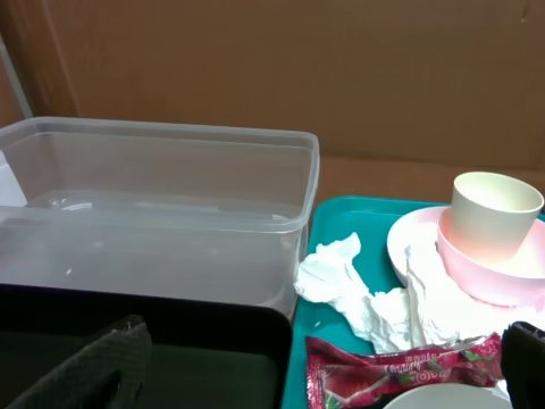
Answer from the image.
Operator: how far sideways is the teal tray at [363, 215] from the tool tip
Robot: 4.4 cm to the right
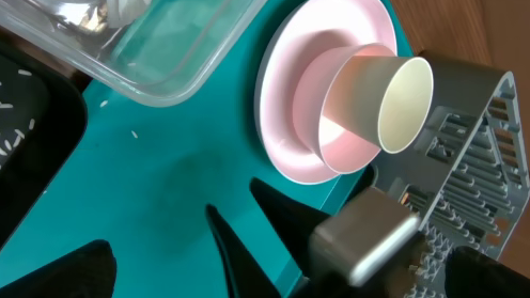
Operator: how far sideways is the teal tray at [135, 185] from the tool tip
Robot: 10.4 cm to the left
